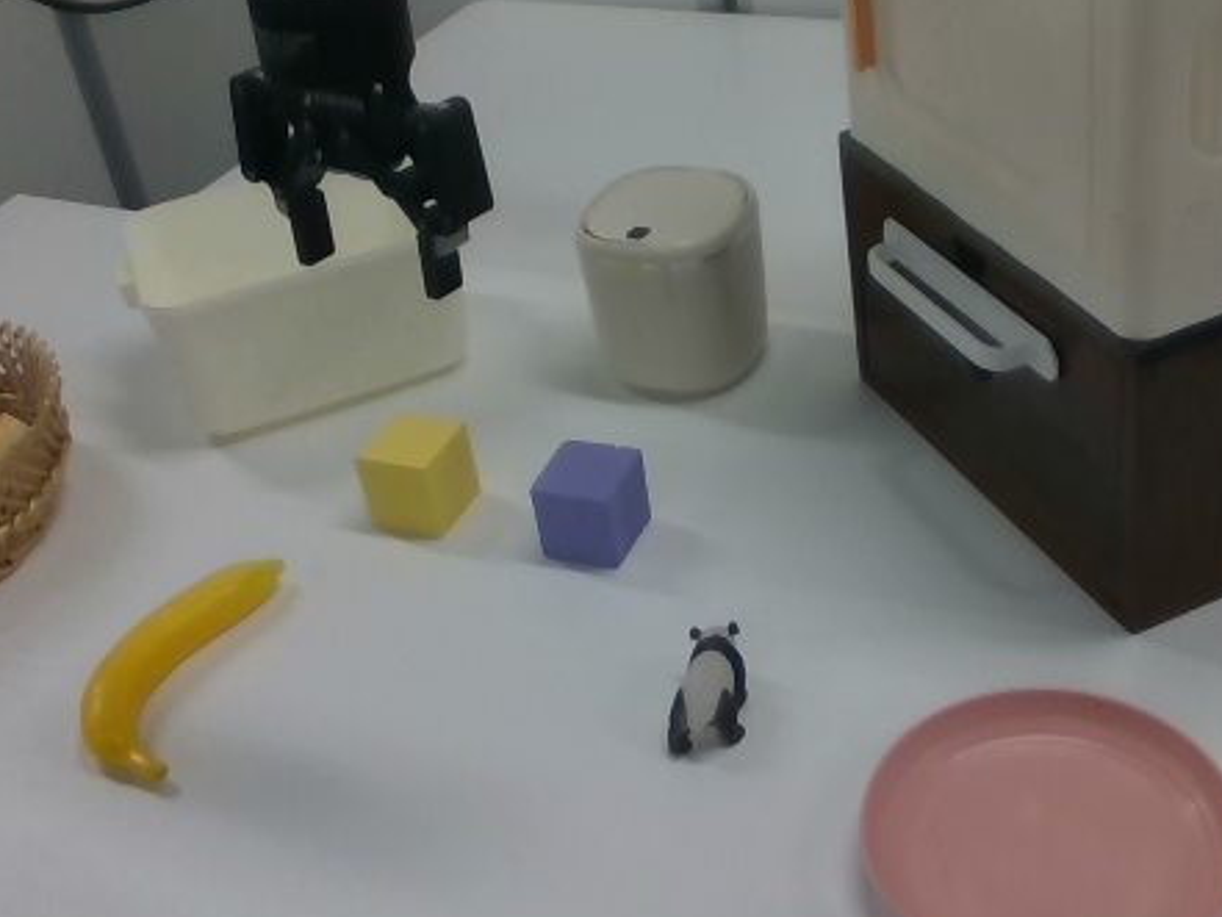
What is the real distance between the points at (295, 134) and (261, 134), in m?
0.041
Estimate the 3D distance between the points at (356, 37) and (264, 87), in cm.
9.6
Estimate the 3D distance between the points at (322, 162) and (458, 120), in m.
0.089
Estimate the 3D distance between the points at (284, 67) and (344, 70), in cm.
3.0
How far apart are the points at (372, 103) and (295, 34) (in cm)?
5.0
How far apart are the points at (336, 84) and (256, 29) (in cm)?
4.8
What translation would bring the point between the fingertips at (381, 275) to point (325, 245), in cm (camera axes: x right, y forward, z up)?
-3.4, 2.2, 1.8
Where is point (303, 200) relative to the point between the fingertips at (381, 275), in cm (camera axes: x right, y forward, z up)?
-4.1, 0.3, 4.0
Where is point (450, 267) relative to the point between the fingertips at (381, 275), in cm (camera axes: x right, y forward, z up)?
4.2, -4.2, 0.1
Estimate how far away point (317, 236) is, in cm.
89.7
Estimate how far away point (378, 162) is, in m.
0.817
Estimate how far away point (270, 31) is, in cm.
78.8
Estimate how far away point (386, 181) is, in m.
0.819
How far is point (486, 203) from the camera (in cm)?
82.4
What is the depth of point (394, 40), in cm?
80.1
